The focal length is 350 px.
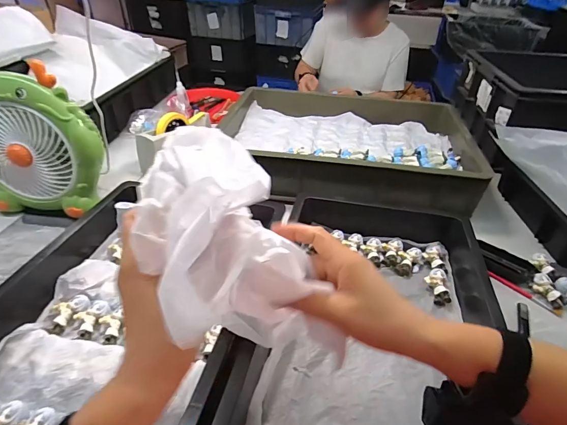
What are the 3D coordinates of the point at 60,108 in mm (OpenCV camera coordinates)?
(-354, -167, 590)

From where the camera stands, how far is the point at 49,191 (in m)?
0.67

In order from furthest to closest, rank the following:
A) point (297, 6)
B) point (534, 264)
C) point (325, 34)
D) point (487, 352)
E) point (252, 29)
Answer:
point (252, 29) → point (297, 6) → point (325, 34) → point (534, 264) → point (487, 352)

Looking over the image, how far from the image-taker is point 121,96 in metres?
0.96

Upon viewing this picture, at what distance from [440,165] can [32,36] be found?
1.16m

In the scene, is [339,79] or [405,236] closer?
[405,236]

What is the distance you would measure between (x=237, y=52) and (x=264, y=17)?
29.8 cm

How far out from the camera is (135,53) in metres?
1.14

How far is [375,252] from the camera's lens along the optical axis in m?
0.61

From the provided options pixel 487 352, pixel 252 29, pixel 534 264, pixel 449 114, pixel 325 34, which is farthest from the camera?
pixel 252 29

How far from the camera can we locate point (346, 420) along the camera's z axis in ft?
1.33

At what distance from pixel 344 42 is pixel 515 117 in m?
0.69

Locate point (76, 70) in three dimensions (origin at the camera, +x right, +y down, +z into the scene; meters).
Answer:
(-0.664, -0.461, 1.188)

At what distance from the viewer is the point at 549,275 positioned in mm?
547

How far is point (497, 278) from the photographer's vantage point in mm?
573

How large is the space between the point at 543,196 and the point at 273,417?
22.80 inches

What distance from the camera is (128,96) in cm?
98.6

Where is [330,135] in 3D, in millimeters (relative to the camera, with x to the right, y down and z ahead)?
(125, -200, 901)

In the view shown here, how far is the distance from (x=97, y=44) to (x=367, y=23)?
2.742ft

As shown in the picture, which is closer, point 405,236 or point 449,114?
point 405,236

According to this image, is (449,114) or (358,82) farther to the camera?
(358,82)

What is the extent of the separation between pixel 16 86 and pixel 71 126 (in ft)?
0.30

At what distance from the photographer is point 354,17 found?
112.2 centimetres
